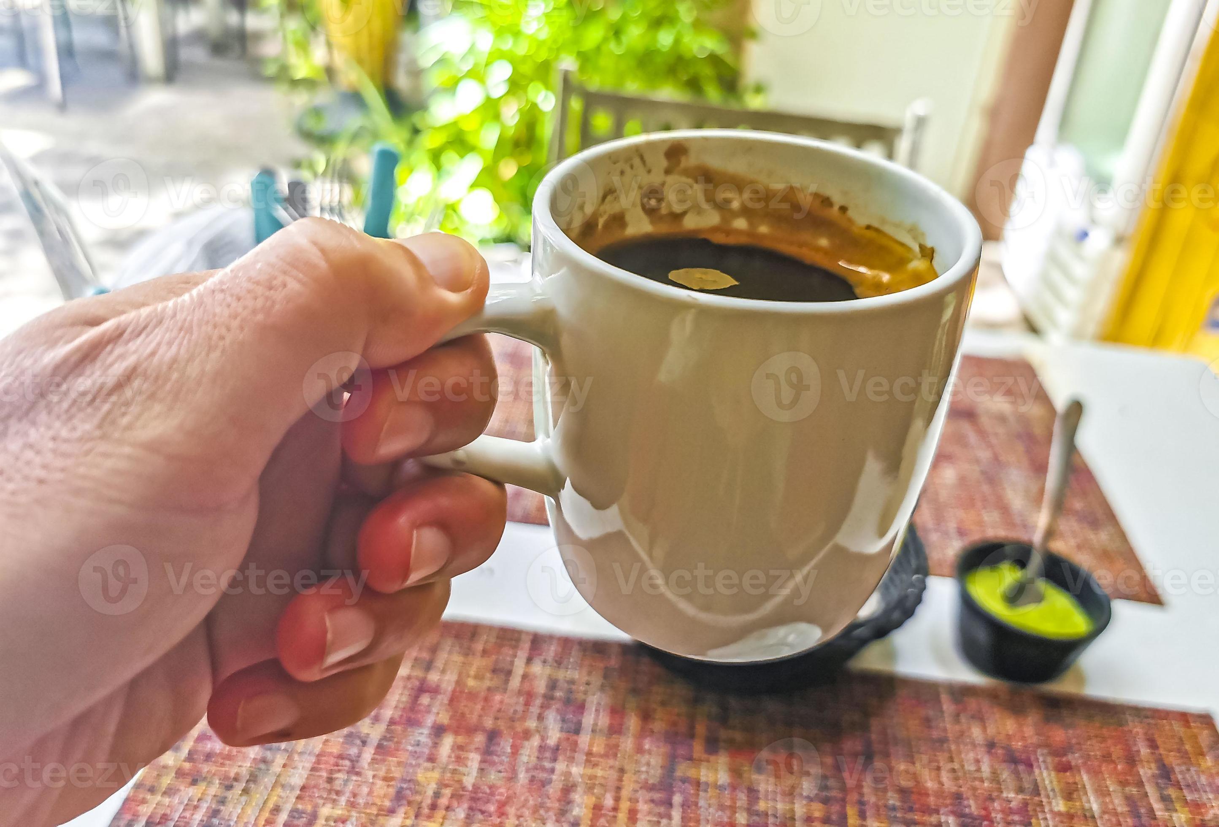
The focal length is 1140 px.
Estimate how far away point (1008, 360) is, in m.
0.614
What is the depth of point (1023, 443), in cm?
55.2
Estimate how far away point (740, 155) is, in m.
0.354
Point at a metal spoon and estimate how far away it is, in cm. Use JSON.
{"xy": [1048, 504], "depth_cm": 44.6}
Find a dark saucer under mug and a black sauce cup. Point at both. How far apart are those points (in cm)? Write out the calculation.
Dark saucer under mug: pixel (824, 654), depth ≈ 40.1 cm
Black sauce cup: pixel (1013, 641), depth ≈ 41.4 cm
Difference in the image plane ≈ 7.1 cm
Depth difference = 41.4 - 40.1 = 1.3 cm
Total distance = √(difference in the image plane² + depth difference²) = √(7.1² + 1.3²) = 7.2 cm
